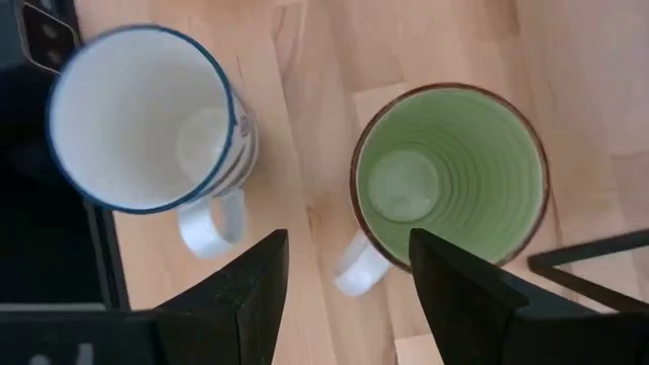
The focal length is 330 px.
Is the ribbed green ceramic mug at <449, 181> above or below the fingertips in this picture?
Above.
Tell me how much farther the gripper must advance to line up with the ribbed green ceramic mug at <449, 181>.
About 11.5 centimeters.
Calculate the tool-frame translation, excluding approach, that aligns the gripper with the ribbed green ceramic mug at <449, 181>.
Right: 7.6 centimeters / down: 2.1 centimeters.
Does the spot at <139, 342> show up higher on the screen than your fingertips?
No.
